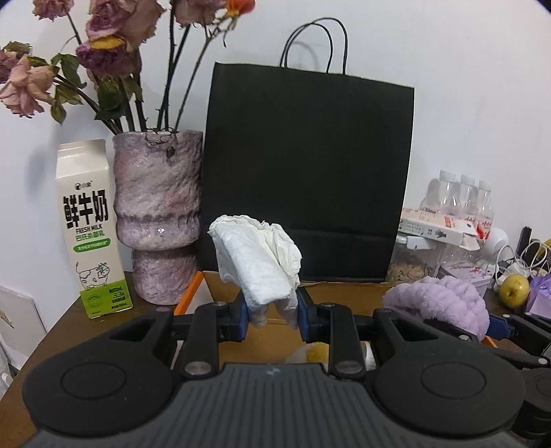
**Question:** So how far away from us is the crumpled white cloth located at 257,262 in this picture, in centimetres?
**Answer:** 13.0 centimetres

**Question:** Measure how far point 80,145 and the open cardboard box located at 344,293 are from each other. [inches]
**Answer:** 15.3 inches

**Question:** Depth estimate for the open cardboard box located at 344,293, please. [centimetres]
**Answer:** 31.1 centimetres

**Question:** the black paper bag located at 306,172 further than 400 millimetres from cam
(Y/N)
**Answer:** N

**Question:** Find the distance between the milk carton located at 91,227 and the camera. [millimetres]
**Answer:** 255 millimetres

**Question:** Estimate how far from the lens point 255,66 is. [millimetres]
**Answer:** 255 millimetres

